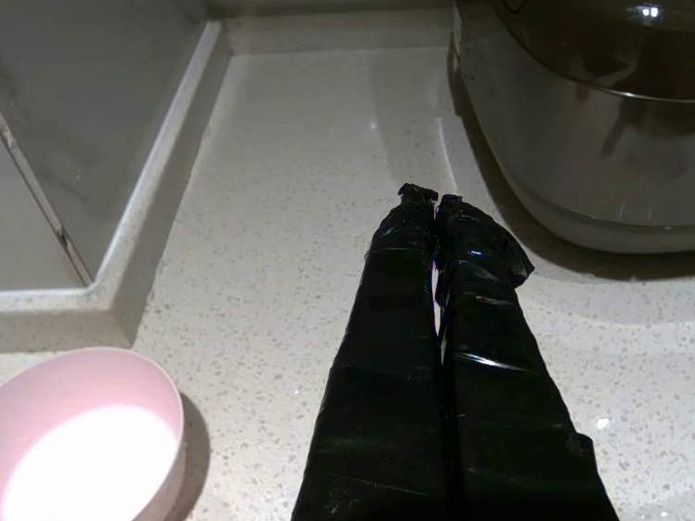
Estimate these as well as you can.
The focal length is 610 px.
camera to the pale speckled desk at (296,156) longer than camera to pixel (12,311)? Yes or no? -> yes
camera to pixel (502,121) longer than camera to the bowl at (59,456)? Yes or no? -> yes
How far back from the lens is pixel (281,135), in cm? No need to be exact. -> 54 cm
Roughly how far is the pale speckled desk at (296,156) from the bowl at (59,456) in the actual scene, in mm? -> 288 mm
